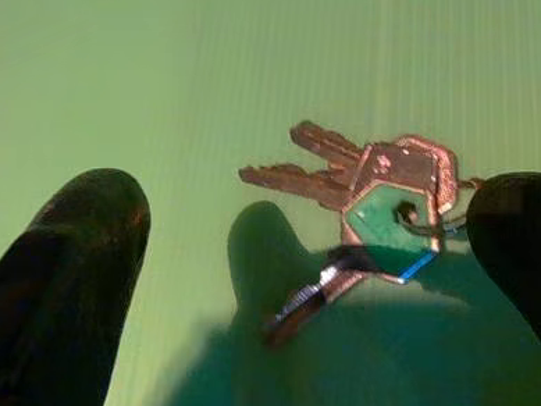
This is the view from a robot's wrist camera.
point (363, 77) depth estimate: 0.136 m
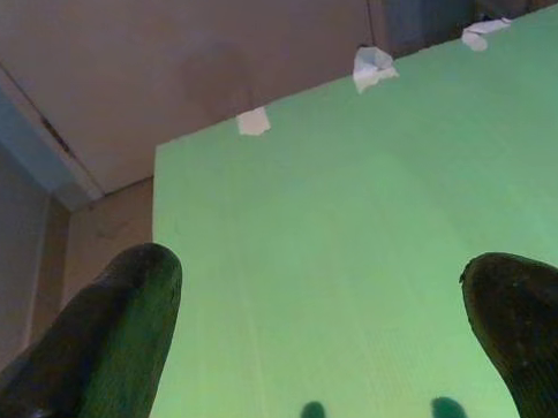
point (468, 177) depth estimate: 0.374 m
